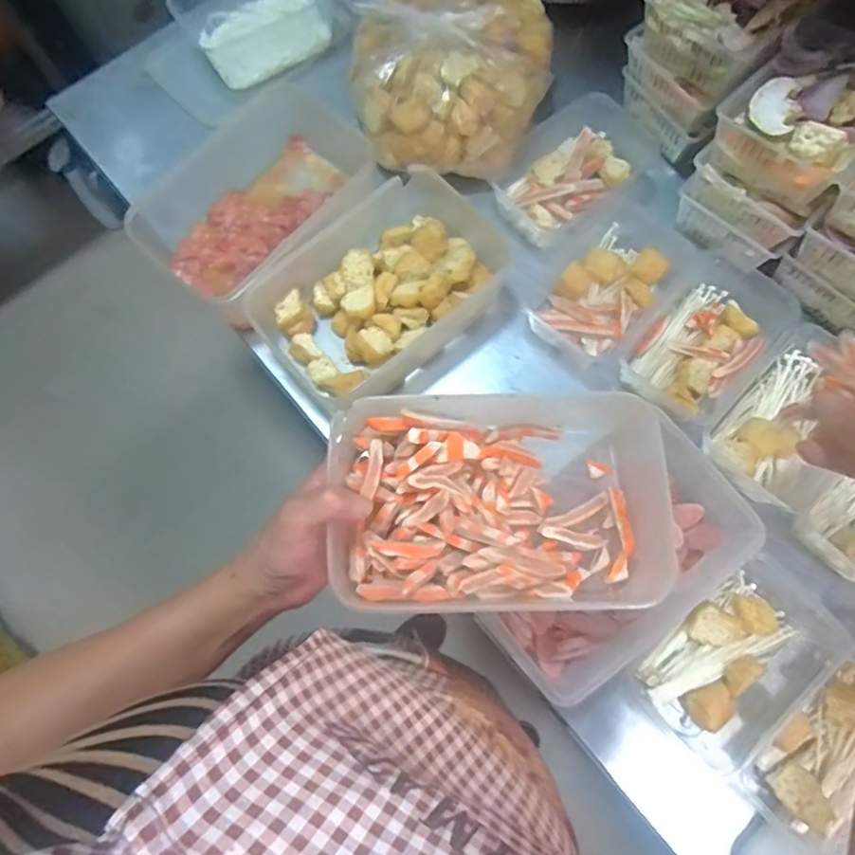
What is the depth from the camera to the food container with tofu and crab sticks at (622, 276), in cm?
59.6
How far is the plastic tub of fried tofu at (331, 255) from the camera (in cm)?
57.9
